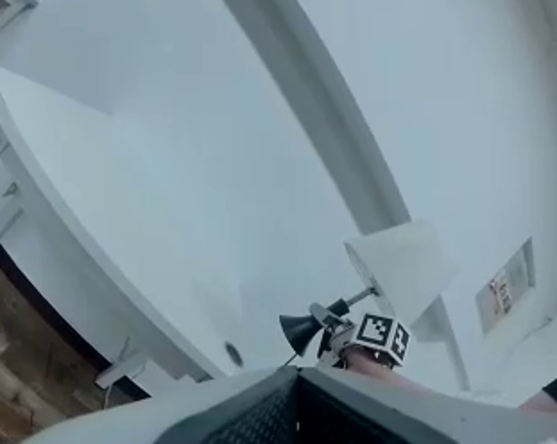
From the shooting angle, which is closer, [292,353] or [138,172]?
[138,172]

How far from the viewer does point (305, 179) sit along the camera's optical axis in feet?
3.300

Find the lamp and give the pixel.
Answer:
(407, 265)

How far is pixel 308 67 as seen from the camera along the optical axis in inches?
36.86

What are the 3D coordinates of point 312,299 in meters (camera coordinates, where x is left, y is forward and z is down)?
(-0.144, 1.116, 0.331)

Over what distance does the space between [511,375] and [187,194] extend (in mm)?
2289

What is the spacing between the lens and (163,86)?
845mm

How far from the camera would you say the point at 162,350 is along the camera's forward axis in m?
0.434

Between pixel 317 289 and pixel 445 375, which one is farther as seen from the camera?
pixel 445 375

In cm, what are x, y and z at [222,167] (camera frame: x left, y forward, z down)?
(19.4, 93.7, -19.2)

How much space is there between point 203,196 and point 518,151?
1.525m

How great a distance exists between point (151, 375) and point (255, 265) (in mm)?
679

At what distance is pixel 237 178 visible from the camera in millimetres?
954

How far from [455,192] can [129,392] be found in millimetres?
1679

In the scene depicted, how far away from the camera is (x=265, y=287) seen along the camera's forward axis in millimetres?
1058

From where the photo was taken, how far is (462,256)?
3.657 ft

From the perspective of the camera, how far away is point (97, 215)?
40.7cm
